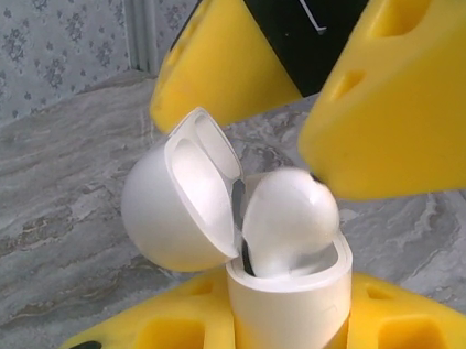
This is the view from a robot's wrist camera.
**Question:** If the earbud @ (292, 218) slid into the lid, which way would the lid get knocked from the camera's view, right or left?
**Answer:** left

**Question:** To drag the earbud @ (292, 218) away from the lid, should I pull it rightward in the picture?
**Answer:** yes

